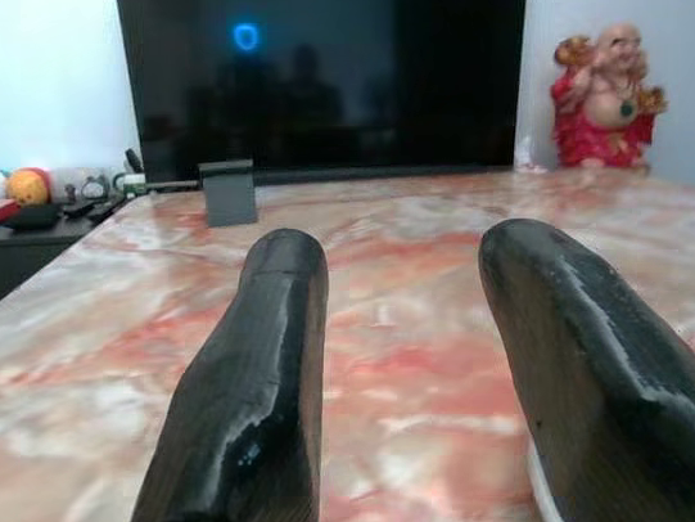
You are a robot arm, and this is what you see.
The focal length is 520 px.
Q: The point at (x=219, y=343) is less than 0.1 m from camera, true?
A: Yes
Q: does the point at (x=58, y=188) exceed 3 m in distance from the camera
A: No
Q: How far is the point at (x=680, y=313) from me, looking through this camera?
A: About 0.390 m from the camera.
